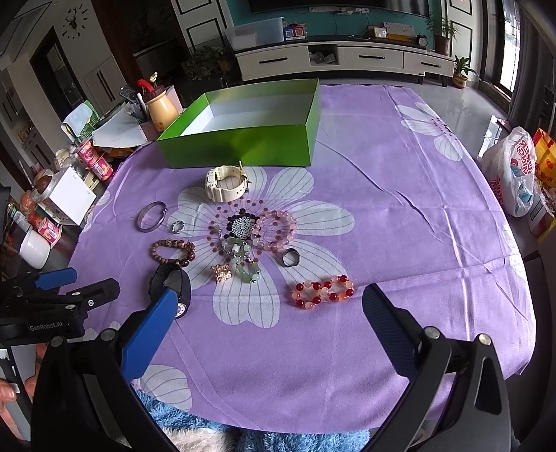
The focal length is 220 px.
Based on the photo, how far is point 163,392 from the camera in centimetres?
16.8

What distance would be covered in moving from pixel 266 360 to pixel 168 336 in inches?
4.73

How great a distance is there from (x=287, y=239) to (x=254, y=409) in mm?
192

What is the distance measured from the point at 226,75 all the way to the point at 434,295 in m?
2.096

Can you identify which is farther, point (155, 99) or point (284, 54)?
point (284, 54)

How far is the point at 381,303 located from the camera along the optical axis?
0.284ft

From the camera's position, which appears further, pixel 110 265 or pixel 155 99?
pixel 155 99

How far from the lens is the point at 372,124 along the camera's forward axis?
14.68 inches

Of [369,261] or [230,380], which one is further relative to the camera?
[369,261]

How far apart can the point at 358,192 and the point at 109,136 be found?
2.043ft

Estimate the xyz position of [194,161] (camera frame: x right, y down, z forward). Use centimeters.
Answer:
(-15.1, -11.7, 36.9)

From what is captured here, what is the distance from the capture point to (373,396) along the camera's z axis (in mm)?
143

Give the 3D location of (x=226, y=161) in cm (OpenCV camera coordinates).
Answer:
(-8.7, -10.9, 35.6)

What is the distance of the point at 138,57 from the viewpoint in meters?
1.884

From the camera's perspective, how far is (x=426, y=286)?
194mm

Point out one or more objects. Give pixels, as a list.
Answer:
- silver bangle [151,216]
- dark ring [291,258]
- red bead bracelet [324,292]
- black band [184,282]
- plastic bag [513,169]
- wooden bead bracelet [174,252]

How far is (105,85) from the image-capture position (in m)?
1.695

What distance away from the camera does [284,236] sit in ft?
0.871
